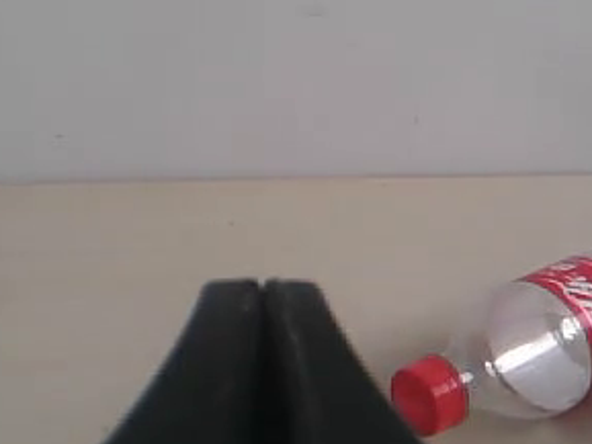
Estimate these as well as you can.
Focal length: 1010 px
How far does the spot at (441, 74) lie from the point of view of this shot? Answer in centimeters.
68.1 cm
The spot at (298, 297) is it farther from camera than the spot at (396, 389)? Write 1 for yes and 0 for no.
0
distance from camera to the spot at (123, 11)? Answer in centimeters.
61.9 cm
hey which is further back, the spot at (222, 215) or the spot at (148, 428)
the spot at (222, 215)
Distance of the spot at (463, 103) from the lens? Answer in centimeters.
69.5 cm
